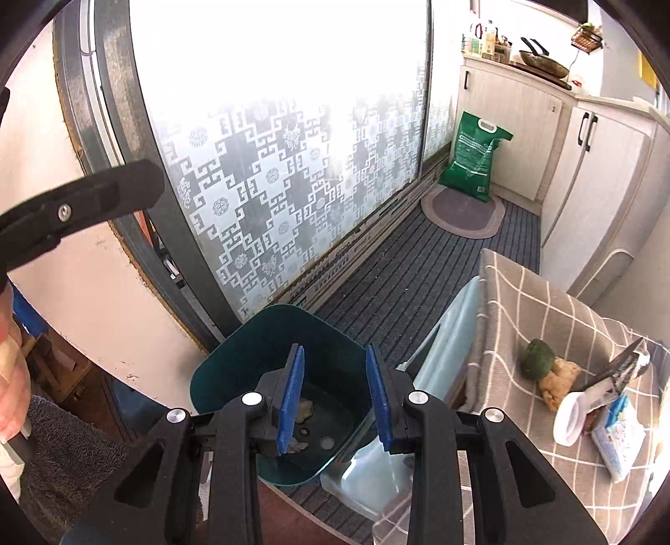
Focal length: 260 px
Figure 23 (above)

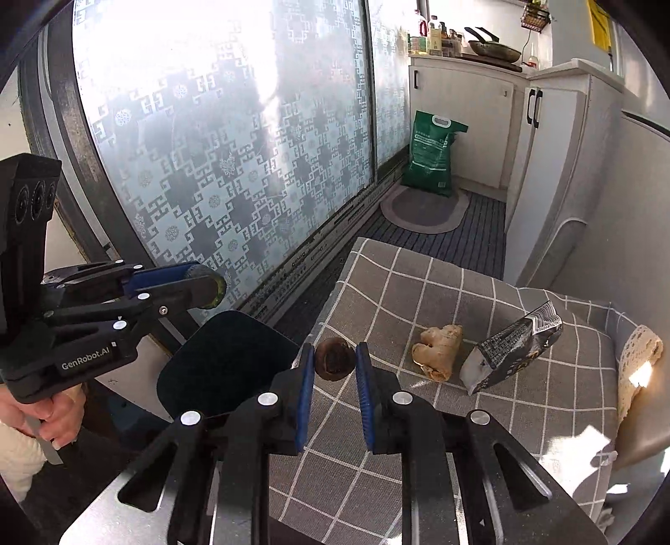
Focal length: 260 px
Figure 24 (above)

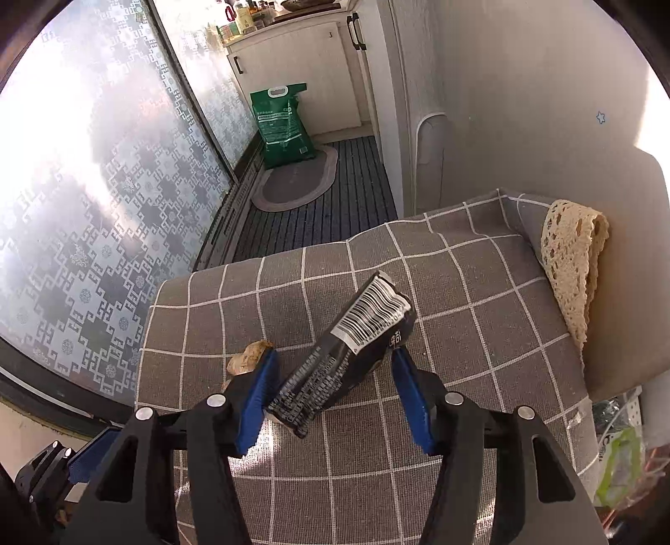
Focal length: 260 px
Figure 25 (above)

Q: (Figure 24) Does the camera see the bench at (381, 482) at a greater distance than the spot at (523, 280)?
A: No
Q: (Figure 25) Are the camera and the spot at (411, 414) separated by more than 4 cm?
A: Yes
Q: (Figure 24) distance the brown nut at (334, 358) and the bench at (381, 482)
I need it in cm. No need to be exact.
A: Approximately 8 cm
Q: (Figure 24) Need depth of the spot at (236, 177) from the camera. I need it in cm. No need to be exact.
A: Approximately 48 cm
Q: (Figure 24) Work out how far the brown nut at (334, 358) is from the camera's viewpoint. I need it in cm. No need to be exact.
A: Approximately 12 cm
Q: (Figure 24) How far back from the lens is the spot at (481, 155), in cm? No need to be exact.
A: Approximately 104 cm
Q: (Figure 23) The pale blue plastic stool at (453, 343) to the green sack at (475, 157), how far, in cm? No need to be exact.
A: Approximately 121 cm
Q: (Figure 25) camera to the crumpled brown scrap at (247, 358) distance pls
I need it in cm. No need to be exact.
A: Approximately 13 cm
